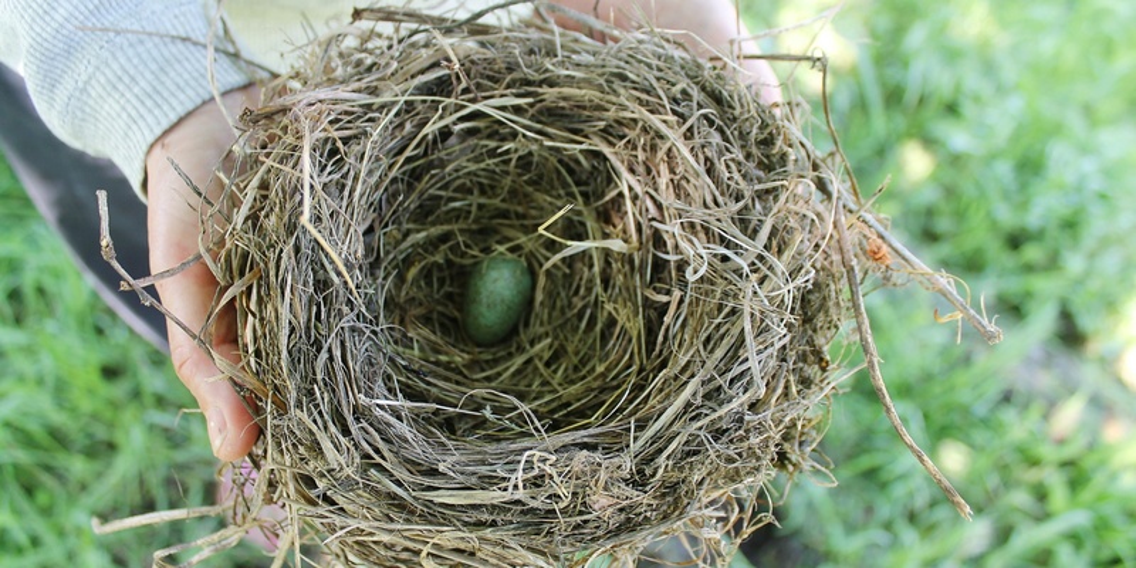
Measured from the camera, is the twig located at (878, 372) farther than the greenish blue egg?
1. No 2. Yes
1
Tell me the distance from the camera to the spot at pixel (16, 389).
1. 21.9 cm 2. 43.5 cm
2
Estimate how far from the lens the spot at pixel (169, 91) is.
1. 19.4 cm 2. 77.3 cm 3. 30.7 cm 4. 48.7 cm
3
